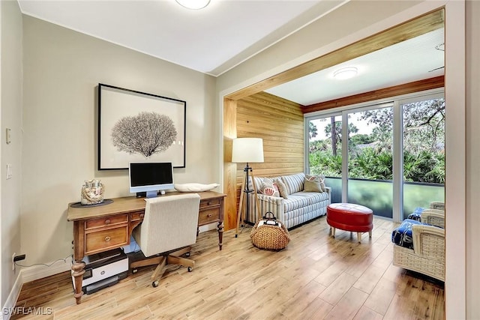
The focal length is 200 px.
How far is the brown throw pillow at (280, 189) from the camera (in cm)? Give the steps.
Edges: (277, 178), (286, 199)
Actual size ~ 42.9 cm
Apparent size = sqrt((286 - 277)**2 + (199 - 178)**2) = 23 px
Distance = focal length * actual size / apparent size = 200 * 42.9 / 23 = 373.0 cm
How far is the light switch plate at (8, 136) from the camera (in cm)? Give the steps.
Edges: (8, 128), (8, 144)
Actual size ~ 13.0 cm
Apparent size = 144 - 128 = 16 px
Distance = focal length * actual size / apparent size = 200 * 13.0 / 16 = 162.5 cm
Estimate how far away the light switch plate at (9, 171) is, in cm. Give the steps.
Edges: (9, 164), (8, 179)
Actual size ~ 12.3 cm
Apparent size = sqrt((9 - 8)**2 + (179 - 164)**2) = 15 px
Distance = focal length * actual size / apparent size = 200 * 12.3 / 15 = 164.0 cm
